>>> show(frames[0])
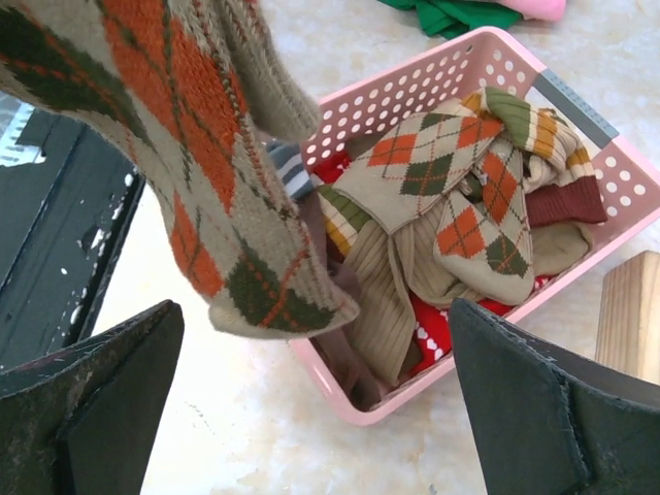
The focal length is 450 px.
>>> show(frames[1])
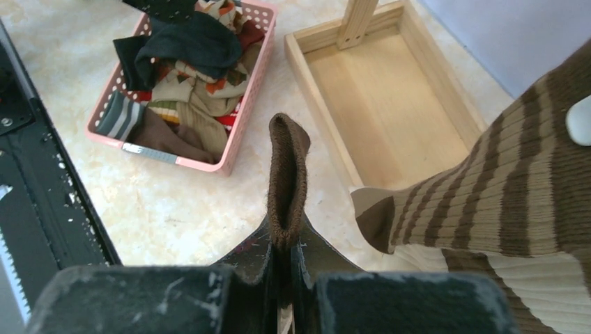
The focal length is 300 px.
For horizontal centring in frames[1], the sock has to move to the right.
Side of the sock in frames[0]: left.
